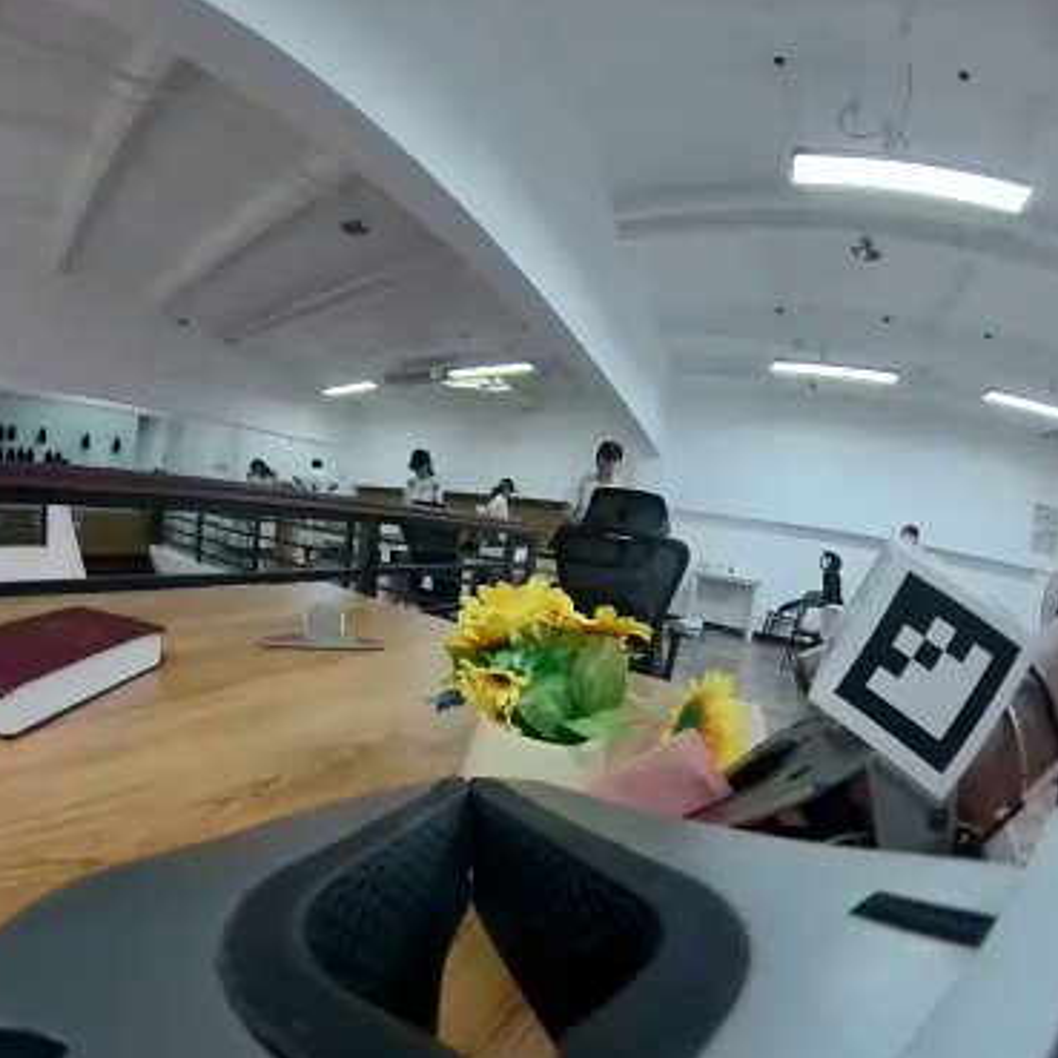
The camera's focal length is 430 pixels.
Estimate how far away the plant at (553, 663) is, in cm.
31.2
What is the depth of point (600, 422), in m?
5.13
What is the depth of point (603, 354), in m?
2.71
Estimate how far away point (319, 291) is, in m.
4.00
